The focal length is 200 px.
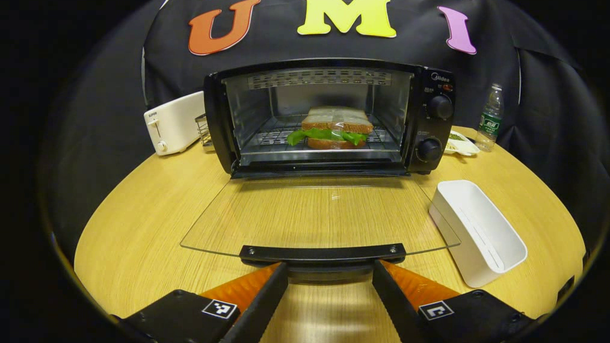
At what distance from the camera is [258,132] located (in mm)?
337

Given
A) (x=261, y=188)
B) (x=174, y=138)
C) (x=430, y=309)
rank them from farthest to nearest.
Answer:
(x=174, y=138) > (x=261, y=188) > (x=430, y=309)

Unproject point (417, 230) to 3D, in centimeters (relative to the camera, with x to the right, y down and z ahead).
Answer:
(12.3, 7.4, 17.6)

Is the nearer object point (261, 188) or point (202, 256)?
point (202, 256)

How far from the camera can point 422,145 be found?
0.719ft

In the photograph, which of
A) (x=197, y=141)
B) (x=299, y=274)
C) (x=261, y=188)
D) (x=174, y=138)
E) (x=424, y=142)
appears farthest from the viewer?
(x=197, y=141)

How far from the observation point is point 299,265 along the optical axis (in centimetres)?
13.6

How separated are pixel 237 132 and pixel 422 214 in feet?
0.915

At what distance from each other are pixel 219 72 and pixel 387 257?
0.925 feet

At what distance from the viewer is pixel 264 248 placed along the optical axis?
0.480ft

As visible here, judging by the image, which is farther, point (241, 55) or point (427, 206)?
point (241, 55)

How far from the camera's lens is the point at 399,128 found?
9.47 inches

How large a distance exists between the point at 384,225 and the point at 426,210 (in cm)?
6.5

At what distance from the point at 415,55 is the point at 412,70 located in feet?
1.578

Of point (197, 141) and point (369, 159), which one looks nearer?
point (369, 159)

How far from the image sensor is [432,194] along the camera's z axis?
0.223 meters

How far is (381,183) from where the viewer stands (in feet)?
0.846

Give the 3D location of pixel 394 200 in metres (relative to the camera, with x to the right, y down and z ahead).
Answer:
(0.114, 0.042, 0.225)

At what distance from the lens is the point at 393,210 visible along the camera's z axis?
0.689 ft

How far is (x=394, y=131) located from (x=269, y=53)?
0.527 metres

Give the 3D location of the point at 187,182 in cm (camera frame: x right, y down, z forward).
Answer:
(-22.4, 1.8, 31.6)

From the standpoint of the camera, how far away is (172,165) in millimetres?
388

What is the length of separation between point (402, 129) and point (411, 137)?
2.0 cm
